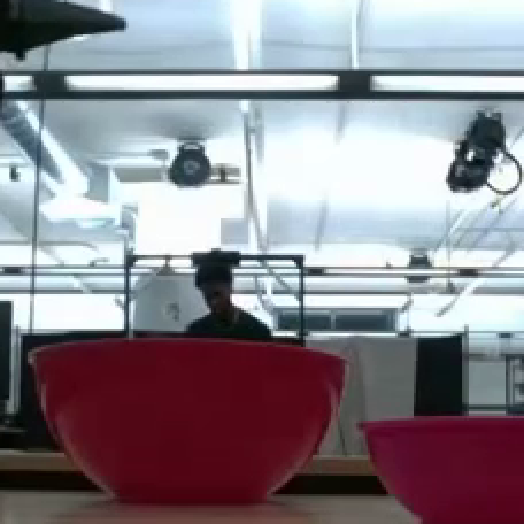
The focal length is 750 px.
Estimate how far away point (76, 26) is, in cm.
50.1
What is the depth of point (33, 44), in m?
0.49
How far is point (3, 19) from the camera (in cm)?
48.2
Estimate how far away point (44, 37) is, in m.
0.49
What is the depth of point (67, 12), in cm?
50.7
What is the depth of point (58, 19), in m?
0.50
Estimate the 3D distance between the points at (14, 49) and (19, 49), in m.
0.01
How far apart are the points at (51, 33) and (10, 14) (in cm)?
2.7
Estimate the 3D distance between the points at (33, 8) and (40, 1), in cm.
1.3
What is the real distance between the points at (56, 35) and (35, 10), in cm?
2.1
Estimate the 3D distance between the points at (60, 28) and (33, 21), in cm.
1.8
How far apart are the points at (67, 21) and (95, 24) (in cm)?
1.9
